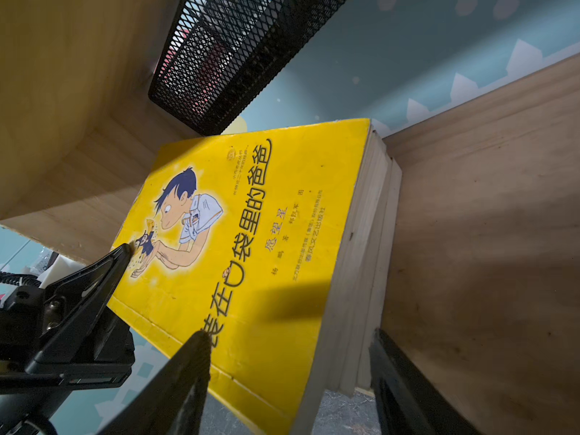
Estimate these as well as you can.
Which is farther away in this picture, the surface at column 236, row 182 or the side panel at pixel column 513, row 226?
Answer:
Looks like the surface at column 236, row 182.
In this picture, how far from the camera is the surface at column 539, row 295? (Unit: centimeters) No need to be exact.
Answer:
10 cm, roughly.
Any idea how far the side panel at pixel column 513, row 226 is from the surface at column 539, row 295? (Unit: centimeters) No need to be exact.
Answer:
That's roughly 3 cm.
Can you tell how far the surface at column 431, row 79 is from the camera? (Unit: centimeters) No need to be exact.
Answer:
32 cm or so.
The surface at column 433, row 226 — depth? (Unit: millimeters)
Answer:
The surface at column 433, row 226 sits about 151 mm away.
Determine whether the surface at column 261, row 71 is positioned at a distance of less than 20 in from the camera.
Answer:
yes
